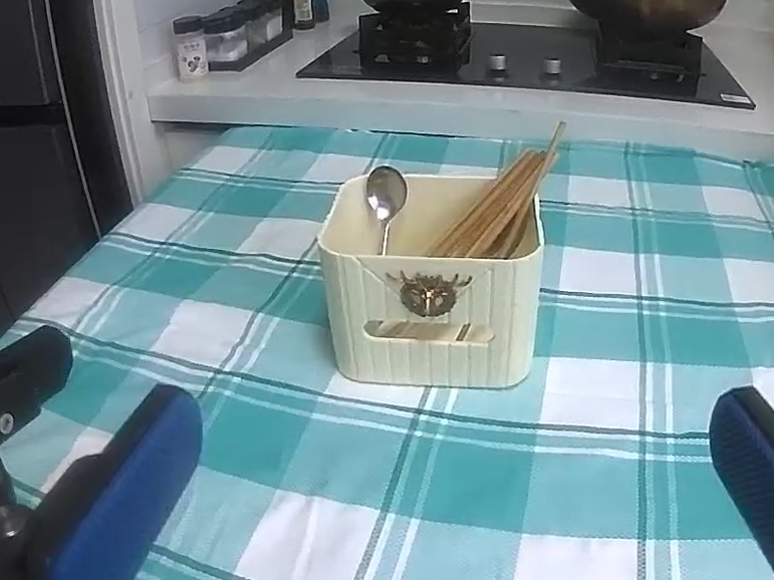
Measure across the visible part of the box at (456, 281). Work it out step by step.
Actual size ≈ 15.2 cm
Opposite edges: (324, 277), (539, 284)
Size in the image = √((539 − 324)² + (284 − 277)²) = 215 px
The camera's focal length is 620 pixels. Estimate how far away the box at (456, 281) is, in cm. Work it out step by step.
Distance from the camera = focal length × actual size / size in the image = 620 × 15.2 / 215 = 43.8 cm
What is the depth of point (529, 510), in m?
0.37
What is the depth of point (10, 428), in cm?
10.7
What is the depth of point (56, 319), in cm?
51.7
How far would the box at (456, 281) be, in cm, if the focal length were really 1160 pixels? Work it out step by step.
Distance from the camera = focal length × actual size / size in the image = 1160 × 15.2 / 215 = 82.0 cm
